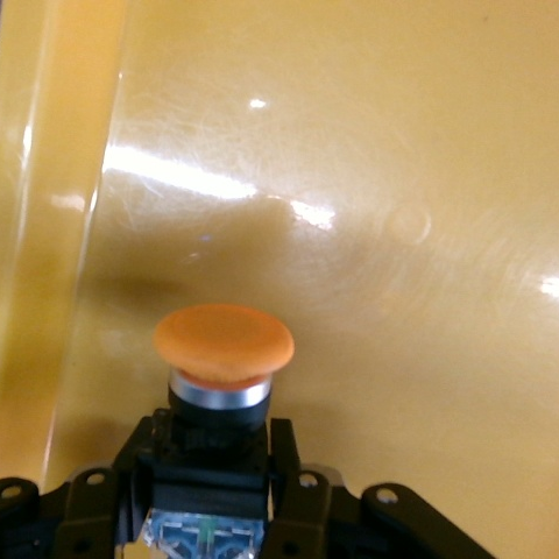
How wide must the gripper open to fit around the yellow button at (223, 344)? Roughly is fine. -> 4 cm.
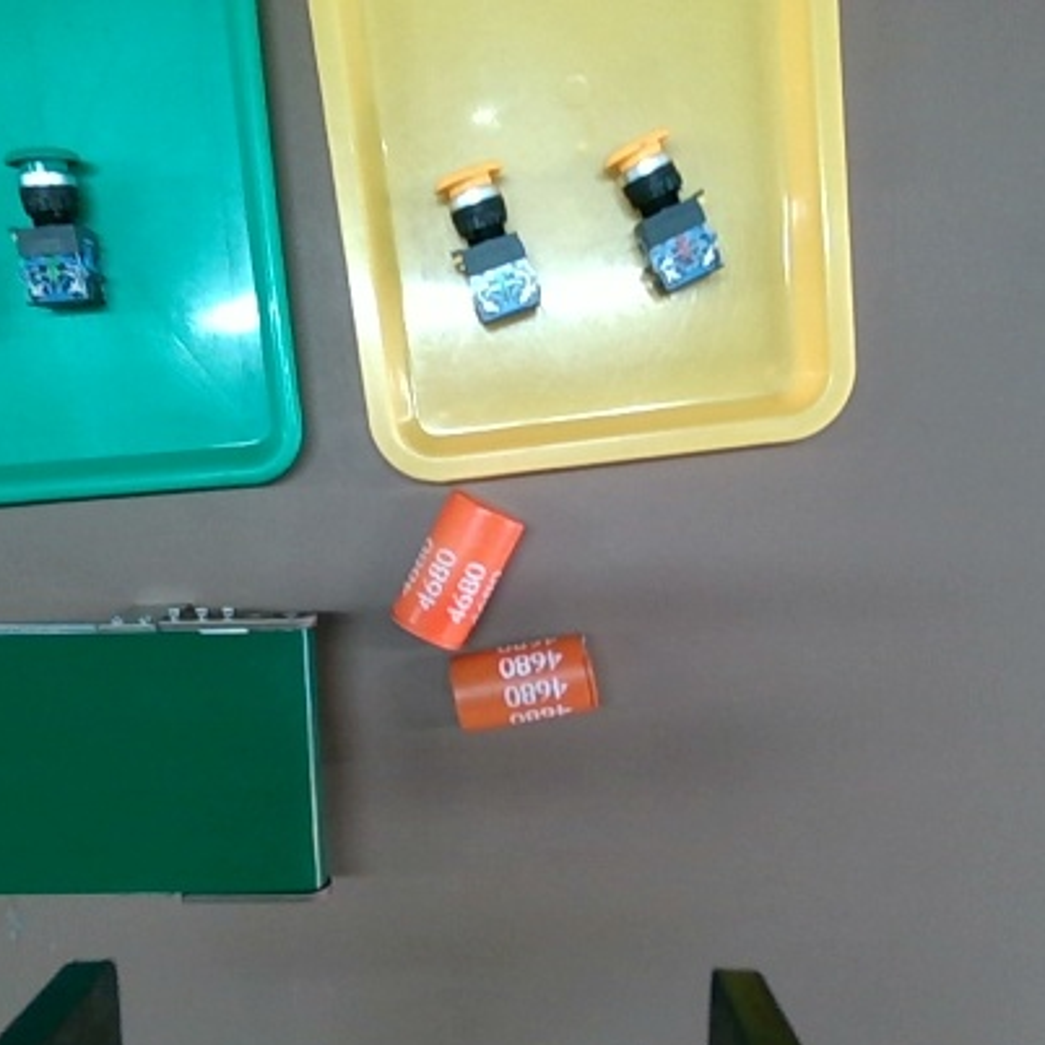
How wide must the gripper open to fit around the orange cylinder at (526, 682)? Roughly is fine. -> 4 cm.
